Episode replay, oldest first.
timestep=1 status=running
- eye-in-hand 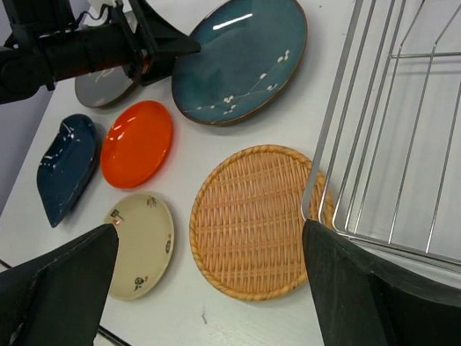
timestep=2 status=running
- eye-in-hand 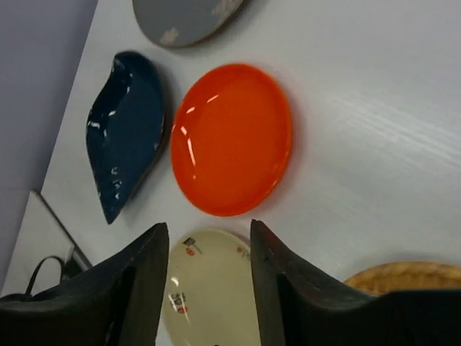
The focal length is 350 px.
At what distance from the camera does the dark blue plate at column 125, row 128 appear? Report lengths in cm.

45.2 centimeters

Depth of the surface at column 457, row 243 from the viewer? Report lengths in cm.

24.0 centimeters

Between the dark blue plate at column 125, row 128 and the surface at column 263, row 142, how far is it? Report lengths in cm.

20.8 centimeters

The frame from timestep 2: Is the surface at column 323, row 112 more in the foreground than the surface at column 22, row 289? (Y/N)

Y

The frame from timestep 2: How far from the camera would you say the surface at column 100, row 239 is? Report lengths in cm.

49.5 centimeters

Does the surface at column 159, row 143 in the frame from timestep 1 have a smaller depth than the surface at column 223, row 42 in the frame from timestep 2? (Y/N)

N

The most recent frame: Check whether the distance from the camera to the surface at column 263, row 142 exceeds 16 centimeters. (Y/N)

Y

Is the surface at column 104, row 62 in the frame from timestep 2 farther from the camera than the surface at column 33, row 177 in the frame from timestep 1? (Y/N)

N

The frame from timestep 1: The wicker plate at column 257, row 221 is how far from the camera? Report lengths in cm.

40.0 centimeters

